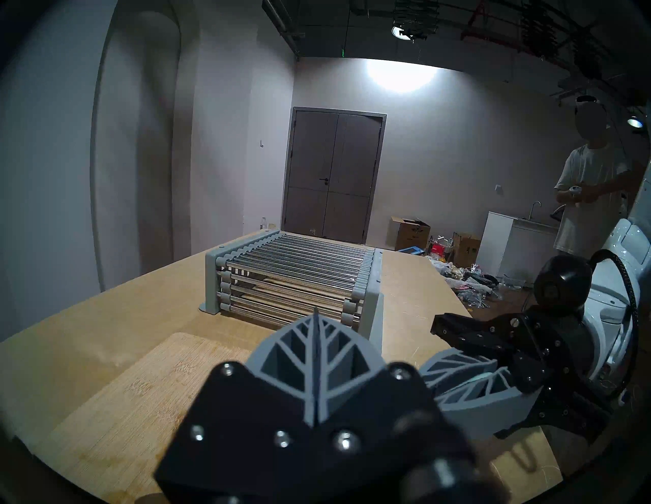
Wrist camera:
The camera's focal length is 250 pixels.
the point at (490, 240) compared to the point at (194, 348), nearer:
The point at (194, 348)
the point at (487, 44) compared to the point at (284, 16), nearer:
The point at (284, 16)
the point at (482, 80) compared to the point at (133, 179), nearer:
The point at (133, 179)
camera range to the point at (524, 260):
3.07 meters
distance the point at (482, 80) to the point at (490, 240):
2.62 meters
